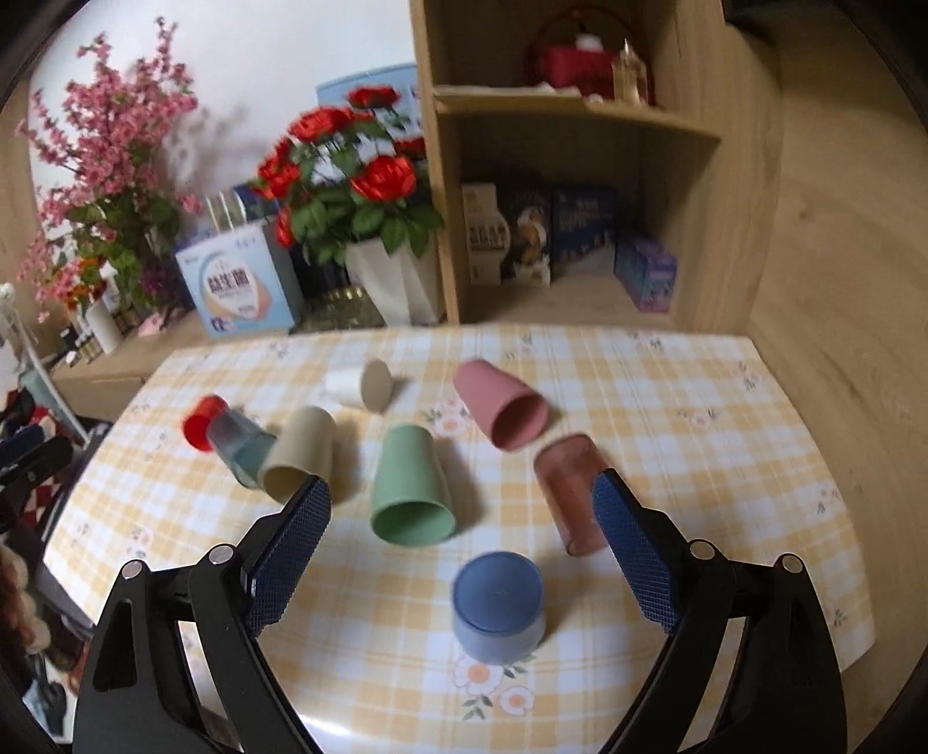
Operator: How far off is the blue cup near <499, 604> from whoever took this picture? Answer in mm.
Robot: 170 millimetres.
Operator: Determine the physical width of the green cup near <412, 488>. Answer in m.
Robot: 0.065 metres.
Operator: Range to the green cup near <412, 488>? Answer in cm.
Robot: 27.6 centimetres.
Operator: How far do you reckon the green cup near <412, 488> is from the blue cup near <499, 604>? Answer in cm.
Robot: 12.7 centimetres.
